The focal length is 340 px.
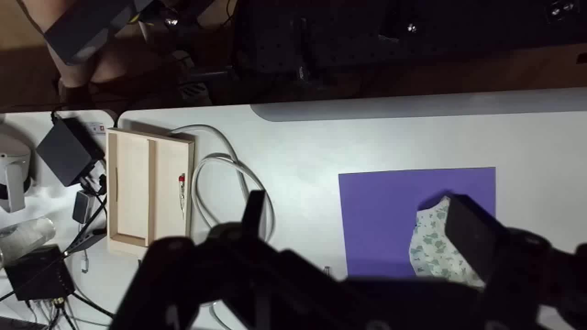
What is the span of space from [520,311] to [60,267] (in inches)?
40.11

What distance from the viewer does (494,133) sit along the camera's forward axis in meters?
0.539

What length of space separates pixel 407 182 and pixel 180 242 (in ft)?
1.769

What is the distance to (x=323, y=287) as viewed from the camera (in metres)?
0.084

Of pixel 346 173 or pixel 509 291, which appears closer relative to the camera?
pixel 509 291

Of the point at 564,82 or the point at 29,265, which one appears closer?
the point at 29,265

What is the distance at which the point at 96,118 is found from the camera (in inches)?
28.81

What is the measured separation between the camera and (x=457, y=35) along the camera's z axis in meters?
0.573

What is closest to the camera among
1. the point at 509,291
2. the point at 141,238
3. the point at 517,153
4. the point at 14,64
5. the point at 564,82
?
the point at 509,291

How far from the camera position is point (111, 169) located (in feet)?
2.358

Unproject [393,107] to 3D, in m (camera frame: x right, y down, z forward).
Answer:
(0.167, -0.101, 0.571)

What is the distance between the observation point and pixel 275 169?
65.4 centimetres

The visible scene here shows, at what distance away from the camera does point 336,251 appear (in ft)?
2.176

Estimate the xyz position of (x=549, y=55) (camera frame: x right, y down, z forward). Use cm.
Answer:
(83.5, -36.8, 110.9)

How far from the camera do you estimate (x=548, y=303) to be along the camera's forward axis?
0.385ft

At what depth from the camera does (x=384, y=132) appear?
58.4 cm

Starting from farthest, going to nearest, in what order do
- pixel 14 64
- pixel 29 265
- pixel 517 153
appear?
pixel 14 64, pixel 29 265, pixel 517 153

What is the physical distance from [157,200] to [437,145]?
57.6cm

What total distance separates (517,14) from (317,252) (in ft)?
1.768

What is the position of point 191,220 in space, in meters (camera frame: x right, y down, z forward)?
(-0.225, 0.117, 0.730)

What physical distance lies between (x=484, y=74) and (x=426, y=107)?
0.792 meters

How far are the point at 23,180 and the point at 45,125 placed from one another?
5.27 inches
